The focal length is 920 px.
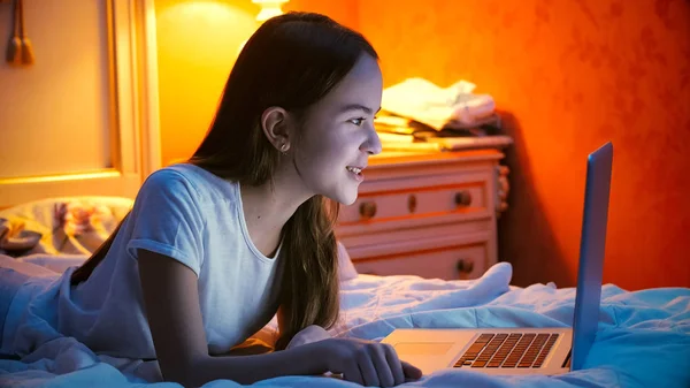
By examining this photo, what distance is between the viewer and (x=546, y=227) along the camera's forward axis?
2994 millimetres

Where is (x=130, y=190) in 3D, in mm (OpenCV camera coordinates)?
(-649, -10, 2787)

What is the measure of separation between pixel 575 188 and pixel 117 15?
1.49 metres

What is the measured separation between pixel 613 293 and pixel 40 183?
1.69m

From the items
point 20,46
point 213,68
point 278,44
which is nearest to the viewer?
point 278,44

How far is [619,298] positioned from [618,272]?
127 cm

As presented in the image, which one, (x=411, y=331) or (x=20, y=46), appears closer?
(x=411, y=331)

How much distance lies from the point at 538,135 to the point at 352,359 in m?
2.06

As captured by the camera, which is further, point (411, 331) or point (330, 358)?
point (411, 331)

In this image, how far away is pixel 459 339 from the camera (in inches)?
51.0

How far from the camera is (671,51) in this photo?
252cm

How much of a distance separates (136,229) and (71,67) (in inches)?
66.0

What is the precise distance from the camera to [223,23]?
325 centimetres

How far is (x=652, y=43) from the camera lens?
2562mm

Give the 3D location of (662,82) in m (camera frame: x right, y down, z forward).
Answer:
(0.88, -0.31, 2.55)

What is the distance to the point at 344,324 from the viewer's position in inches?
58.9

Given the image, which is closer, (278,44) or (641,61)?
(278,44)

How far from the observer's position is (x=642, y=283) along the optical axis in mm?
2684

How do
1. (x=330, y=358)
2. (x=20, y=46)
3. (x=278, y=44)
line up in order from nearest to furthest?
(x=330, y=358) → (x=278, y=44) → (x=20, y=46)

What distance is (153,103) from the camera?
111 inches

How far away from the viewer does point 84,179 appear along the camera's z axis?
269cm

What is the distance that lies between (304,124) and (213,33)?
2.09 metres

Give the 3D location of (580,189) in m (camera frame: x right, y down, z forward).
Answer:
(0.73, -0.01, 2.85)
